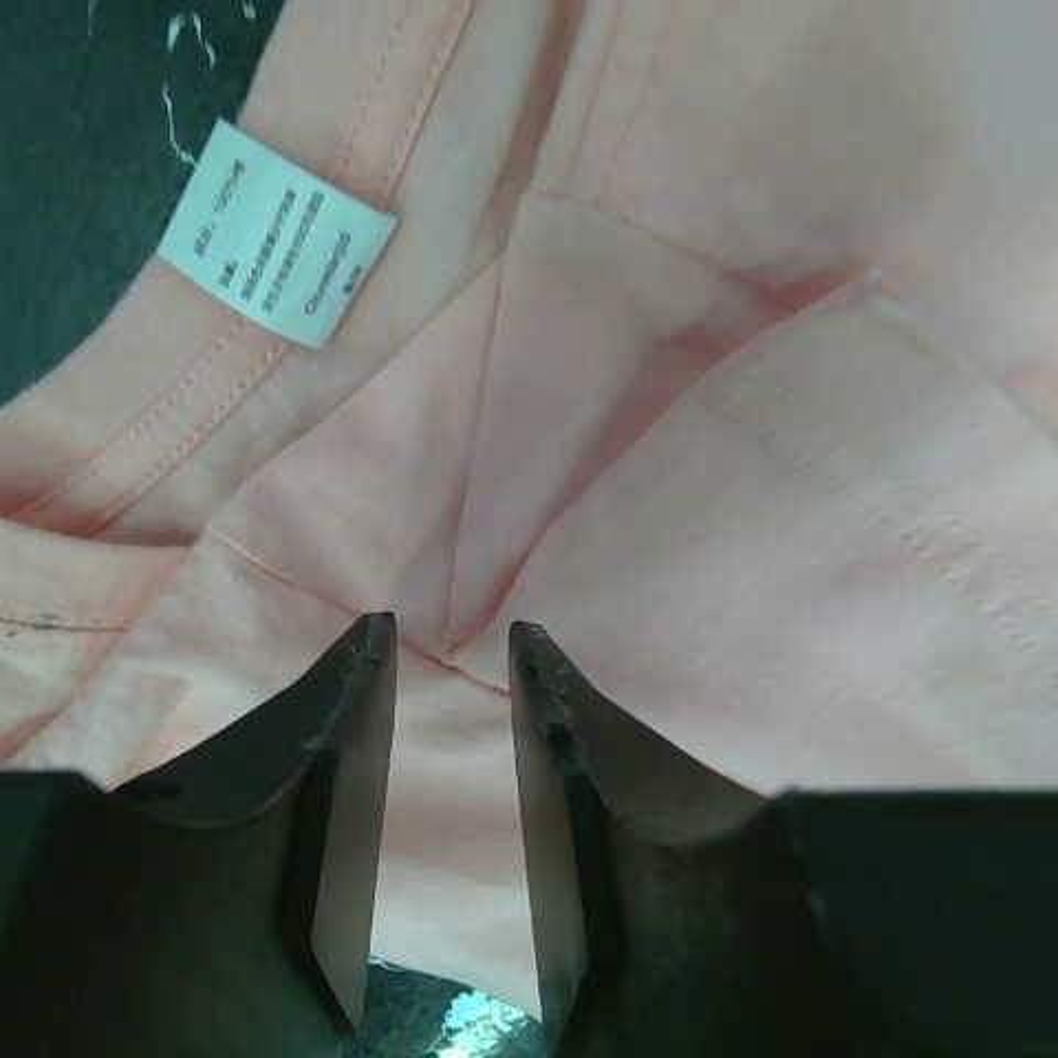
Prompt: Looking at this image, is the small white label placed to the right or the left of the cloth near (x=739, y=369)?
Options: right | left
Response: left

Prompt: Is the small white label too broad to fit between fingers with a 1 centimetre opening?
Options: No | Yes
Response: Yes

